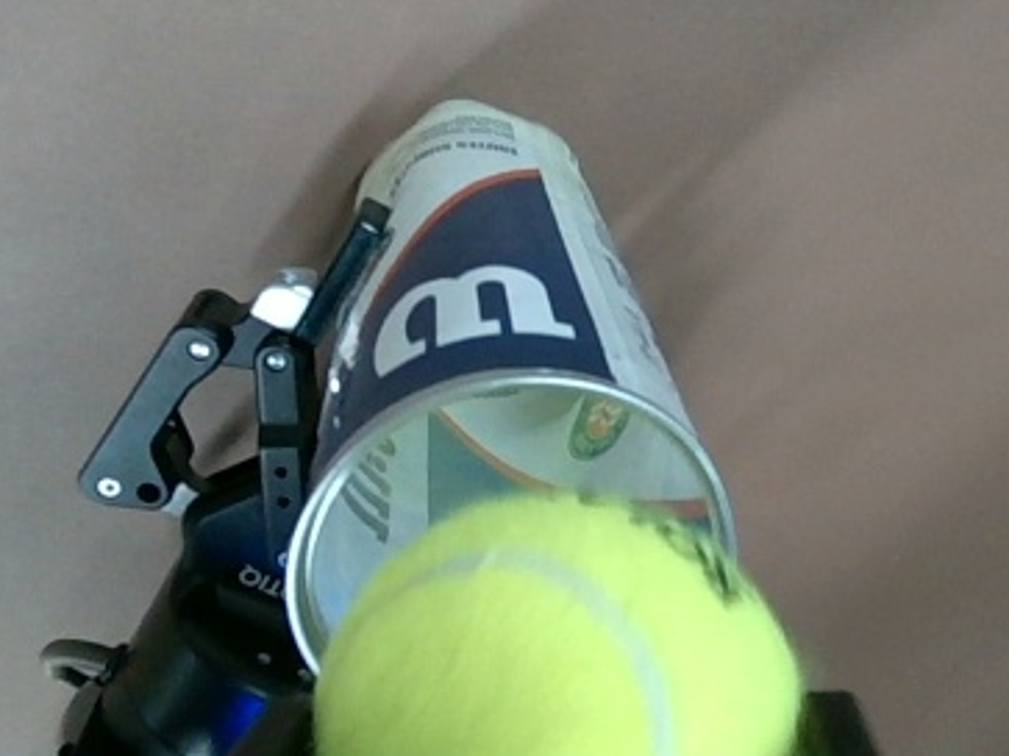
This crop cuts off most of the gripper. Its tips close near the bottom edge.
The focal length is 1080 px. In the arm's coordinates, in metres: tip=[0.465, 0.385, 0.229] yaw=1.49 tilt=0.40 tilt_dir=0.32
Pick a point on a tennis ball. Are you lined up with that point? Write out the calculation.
Tennis ball: pixel (551, 749)
Where the gripper would land: (563, 732)
Offset right in the image ≈ -0.004 m
Offset up in the image ≈ 0.025 m
Image right, in the arm's axes = (cos(yaw), sin(yaw)) = (cos(1.49), sin(1.49)) = (0.081, 0.997)
Image up, in the arm's axes = (-sin(yaw), cos(yaw)) = (-0.997, 0.081)
Move = offset right * image right + offset up * image up = -0.004 * (0.081, 0.997) + 0.025 * (-0.997, 0.081) = (-0.025, -0.002) m
Goal = tip + move = (0.465, 0.385) + (-0.025, -0.002) = (0.440, 0.383) m
Length of the move = sqrt((-0.025)^2 + (-0.002)^2) = 0.025 m
Lined up (within 0.02 m)? 0.025 >= 0.02, so no
